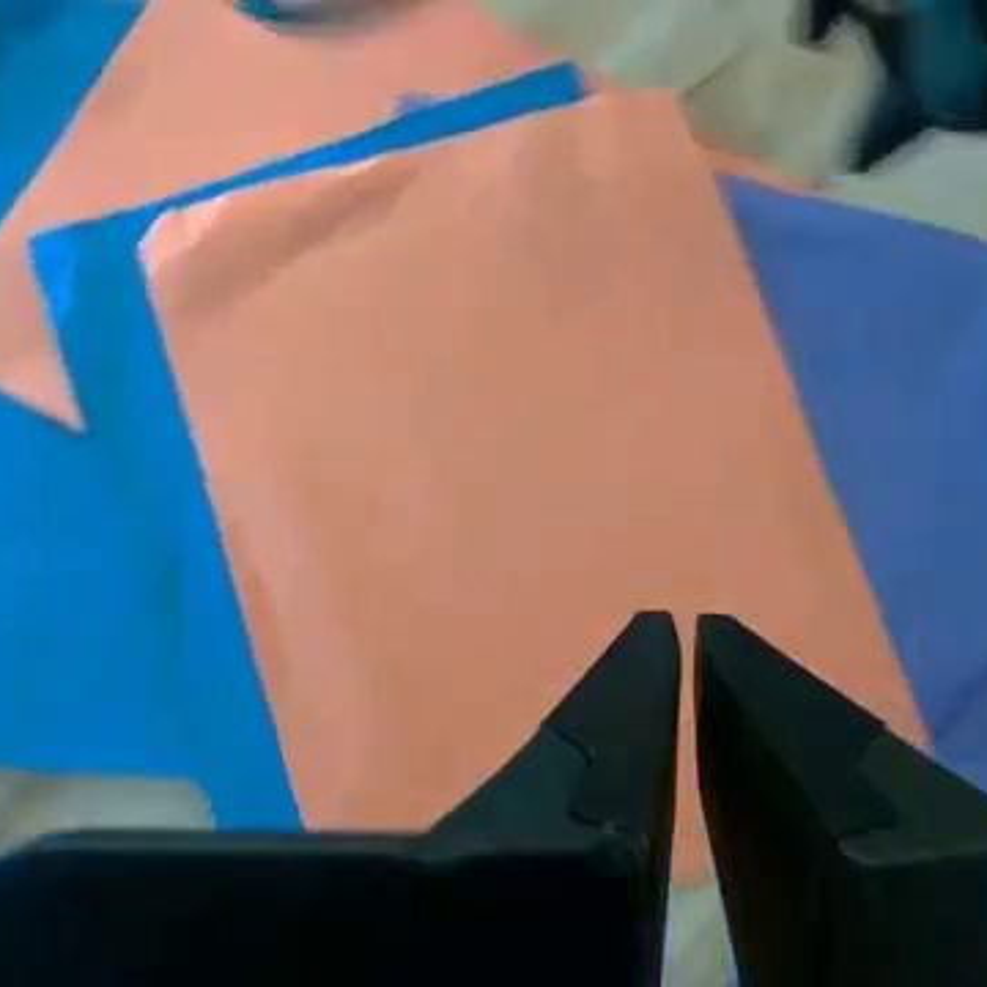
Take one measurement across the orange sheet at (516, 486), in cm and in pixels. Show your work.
True size ≈ 23.0 cm
Edges: (230, 568), (796, 406)
Size in pixels = √((796 − 230)² + (568 − 406)²) = 589 px
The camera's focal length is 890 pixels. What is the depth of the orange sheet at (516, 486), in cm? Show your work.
Distance = focal length × true size / size in pixels = 890 × 23.0 / 589 = 34.8 cm
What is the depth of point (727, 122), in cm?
38.1
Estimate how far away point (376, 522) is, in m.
0.338
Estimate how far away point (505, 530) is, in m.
0.343
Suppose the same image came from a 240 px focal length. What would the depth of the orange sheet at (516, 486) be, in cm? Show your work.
Distance = focal length × true size / size in pixels = 240 × 23.0 / 589 = 9.4 cm
